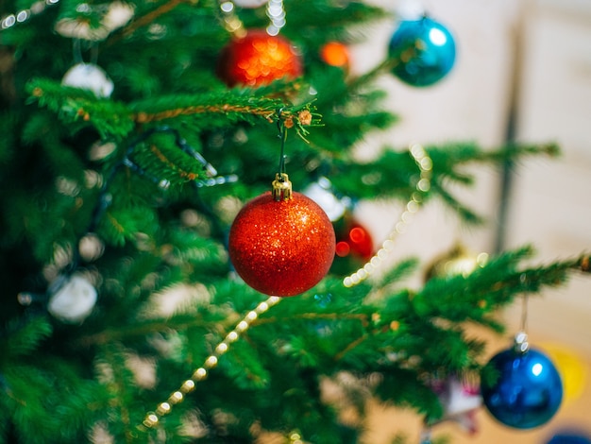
Query: Say the depth of the red glitter ornament at [281, 242]. Give it in millimeters.
Result: 548 millimeters
Query: Ignore everything else; how wide is the red glitter ornament at [281, 242]? Give it in millimeters.
Result: 63 millimeters
Query: Quick one: is the blue glossy ornament at [523, 389] under 140 millimeters wide?
Result: Yes
Query: How wide is the hanging string at [283, 141], so I know how far to open the claw? Give it in millimeters.
Result: 3 millimeters
Query: How far into the scene is the blue glossy ornament at [523, 389], counting from the camera? Give it in millimeters.
Result: 670 millimeters
